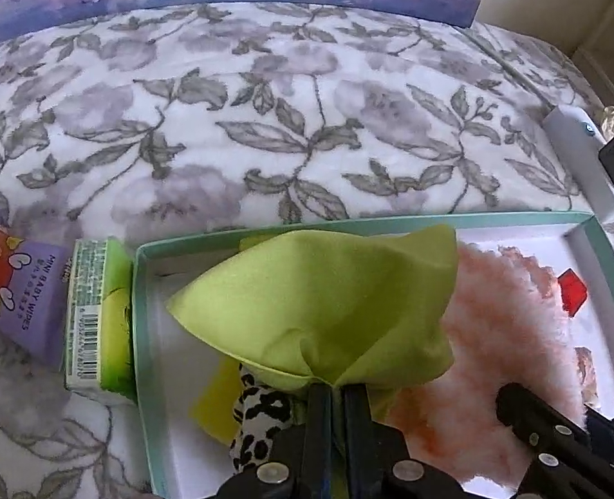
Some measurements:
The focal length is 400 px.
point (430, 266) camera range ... 12.4 centimetres
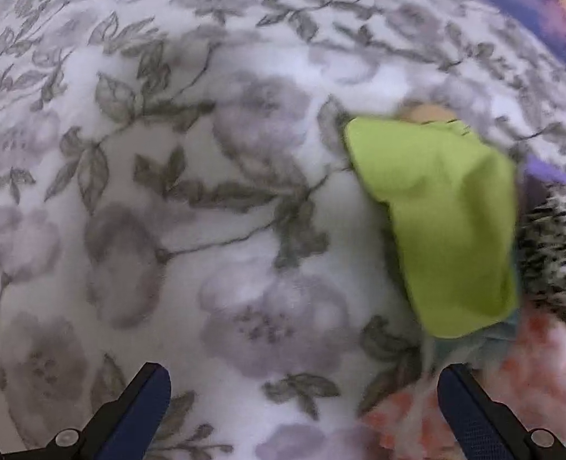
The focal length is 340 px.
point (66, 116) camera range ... 18.7 centimetres
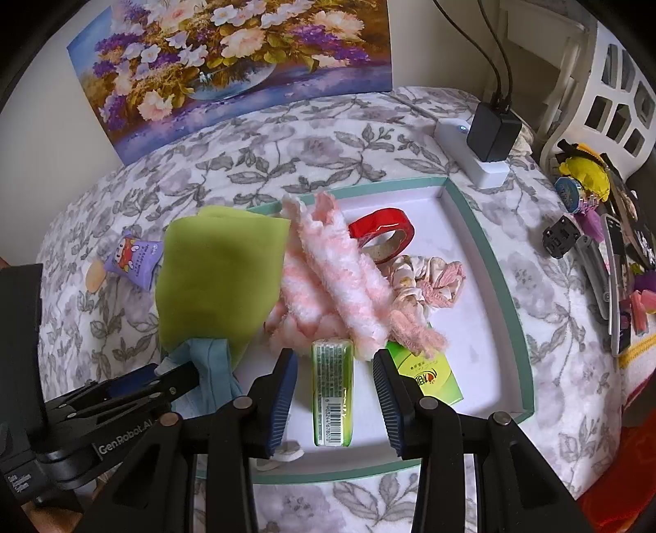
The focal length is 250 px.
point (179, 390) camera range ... 13.1 centimetres
